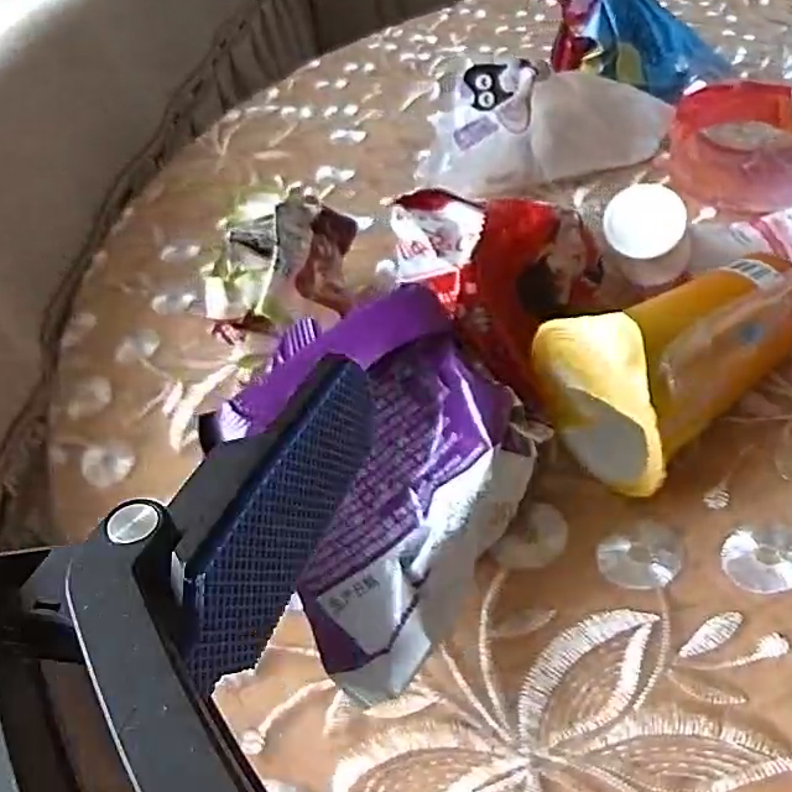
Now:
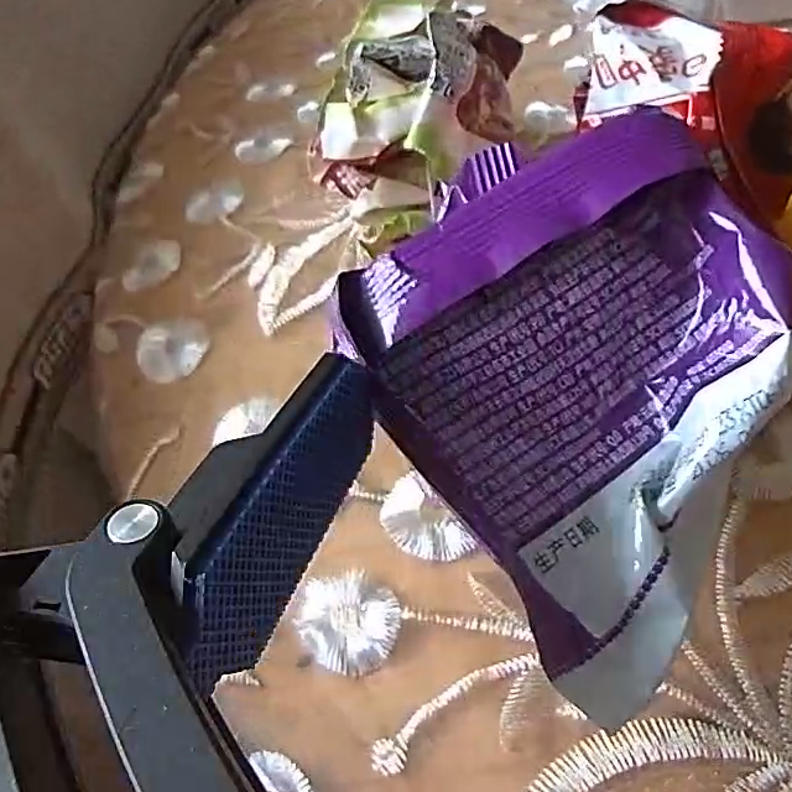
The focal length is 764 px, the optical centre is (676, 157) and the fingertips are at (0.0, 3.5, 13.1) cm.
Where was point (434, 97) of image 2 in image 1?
[275, 275]
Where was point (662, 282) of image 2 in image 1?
[414, 414]
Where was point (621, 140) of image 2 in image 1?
[381, 315]
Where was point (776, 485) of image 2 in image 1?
[530, 557]
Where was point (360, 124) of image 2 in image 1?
[230, 293]
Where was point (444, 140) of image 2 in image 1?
[286, 306]
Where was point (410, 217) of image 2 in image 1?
[270, 362]
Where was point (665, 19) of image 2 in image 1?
[447, 203]
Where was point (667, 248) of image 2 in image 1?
[417, 390]
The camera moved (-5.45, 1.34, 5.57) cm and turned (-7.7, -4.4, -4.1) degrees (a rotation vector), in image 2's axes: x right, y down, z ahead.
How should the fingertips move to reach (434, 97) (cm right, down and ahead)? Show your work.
In image 1: (275, 275)
Lens distortion: too large to triangulate
Estimated depth ≈ 17.6 cm
Right of the camera ≈ -5.8 cm
Down from the camera ≈ -1.5 cm
From the fingertips = (right, down, depth) − fingertips = (-5.8, -1.5, 17.6) − (0.0, 3.5, 13.1) = (-5.8, -5.0, 4.5) cm
Would the fingertips close on that exact spot? no
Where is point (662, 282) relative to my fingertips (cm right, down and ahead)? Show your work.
In image 1: (414, 414)
Lens distortion: too large to triangulate
Estimated depth ≈ 13.7 cm
Right of the camera = (x − centre x) × depth / focal length = (662 − 676) × 13.7 / 764 = -0.3 cm
Down from the camera = (y − centre y) × depth / focal length = (282 − 157) × 13.7 / 764 = 2.2 cm
From the fingertips = (right, down, depth) − fingertips = (-0.3, 2.2, 13.7) − (0.0, 3.5, 13.1) = (-0.3, -1.3, 0.6) cm
Would the fingertips close on that exact spot? maybe
